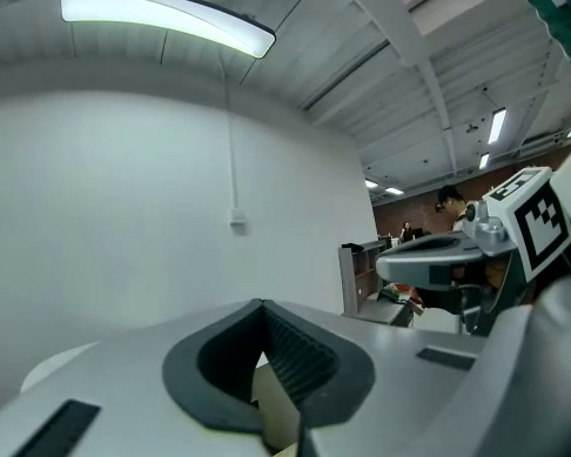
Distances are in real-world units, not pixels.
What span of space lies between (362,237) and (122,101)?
250.2cm

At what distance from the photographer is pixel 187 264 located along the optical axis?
845 mm

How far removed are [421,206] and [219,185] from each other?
22.765ft

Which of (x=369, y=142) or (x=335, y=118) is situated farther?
(x=369, y=142)

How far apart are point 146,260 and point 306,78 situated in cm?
187.9

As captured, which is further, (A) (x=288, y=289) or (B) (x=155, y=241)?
(A) (x=288, y=289)

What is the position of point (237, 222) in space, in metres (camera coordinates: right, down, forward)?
(-0.284, -0.034, 1.034)

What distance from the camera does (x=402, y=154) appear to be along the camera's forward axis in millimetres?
3368

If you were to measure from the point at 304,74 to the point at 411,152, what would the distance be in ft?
10.709

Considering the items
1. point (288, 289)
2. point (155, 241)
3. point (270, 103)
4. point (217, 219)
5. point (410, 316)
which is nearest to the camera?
point (155, 241)

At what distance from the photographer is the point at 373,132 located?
2384 mm

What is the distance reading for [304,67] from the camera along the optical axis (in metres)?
1.184

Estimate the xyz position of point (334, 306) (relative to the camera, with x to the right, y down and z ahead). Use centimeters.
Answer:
(45.0, 70.3, 155.5)

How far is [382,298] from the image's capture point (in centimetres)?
176.6

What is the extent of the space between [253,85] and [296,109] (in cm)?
55.1

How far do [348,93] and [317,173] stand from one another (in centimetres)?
82.3

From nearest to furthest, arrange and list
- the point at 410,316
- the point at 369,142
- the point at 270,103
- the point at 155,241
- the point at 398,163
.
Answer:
1. the point at 155,241
2. the point at 270,103
3. the point at 410,316
4. the point at 369,142
5. the point at 398,163

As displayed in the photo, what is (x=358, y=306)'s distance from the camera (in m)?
1.722

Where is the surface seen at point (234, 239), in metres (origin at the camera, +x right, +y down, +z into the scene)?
(-0.308, 0.067, 1.043)

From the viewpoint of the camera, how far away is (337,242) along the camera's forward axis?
1709mm

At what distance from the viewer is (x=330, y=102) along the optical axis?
4.980ft

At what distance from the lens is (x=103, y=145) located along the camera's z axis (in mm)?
591
